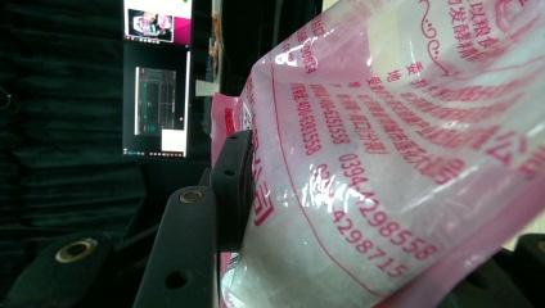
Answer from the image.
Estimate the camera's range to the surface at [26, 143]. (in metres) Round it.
1.7 meters, roughly.

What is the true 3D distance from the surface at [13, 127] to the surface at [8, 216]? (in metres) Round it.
~0.6 meters

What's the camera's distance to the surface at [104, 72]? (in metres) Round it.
Somewhere near 1.7 meters.

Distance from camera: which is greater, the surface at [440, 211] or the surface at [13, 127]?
The surface at [13, 127], it's more distant.

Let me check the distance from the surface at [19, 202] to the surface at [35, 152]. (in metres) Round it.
It's about 0.3 meters.

